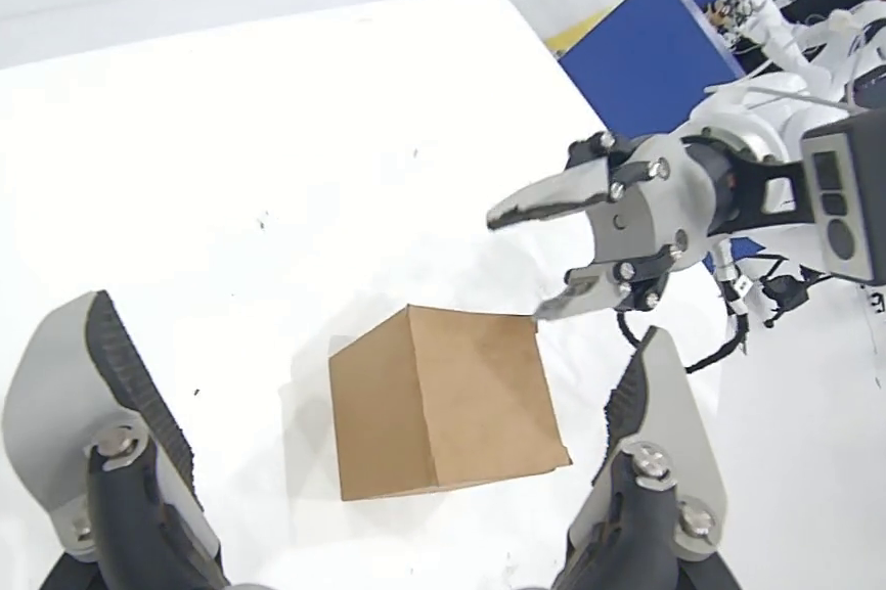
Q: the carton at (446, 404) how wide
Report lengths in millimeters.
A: roughly 83 mm
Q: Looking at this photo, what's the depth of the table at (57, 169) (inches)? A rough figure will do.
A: The camera is 9 in from the table at (57, 169).
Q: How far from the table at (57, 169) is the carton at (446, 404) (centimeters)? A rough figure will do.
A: My estimate is 22 cm.
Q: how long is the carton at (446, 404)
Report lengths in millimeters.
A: About 117 mm.
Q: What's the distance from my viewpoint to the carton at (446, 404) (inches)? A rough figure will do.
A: Around 9 in.
